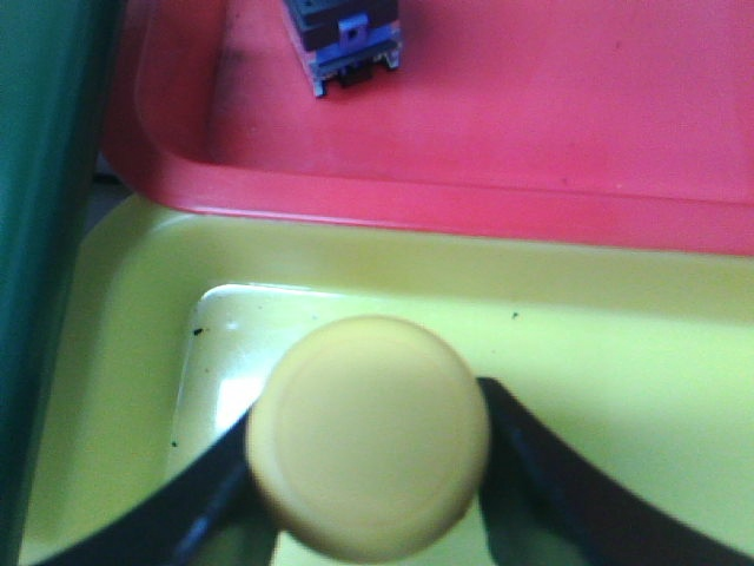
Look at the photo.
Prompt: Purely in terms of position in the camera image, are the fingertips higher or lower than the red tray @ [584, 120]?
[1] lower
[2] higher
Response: 1

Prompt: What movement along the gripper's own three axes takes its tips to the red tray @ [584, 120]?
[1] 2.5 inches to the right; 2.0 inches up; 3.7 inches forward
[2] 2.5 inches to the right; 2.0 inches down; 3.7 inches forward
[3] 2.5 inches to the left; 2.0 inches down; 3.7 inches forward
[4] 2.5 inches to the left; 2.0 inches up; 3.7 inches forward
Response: 1

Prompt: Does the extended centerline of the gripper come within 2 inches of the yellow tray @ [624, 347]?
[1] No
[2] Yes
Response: 1

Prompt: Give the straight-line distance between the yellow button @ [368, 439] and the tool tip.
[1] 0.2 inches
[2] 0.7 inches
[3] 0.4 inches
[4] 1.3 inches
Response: 4

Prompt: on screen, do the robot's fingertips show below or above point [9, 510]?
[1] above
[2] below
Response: 1

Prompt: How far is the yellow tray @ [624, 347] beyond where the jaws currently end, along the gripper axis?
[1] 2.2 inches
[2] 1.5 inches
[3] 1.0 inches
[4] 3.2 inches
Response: 1

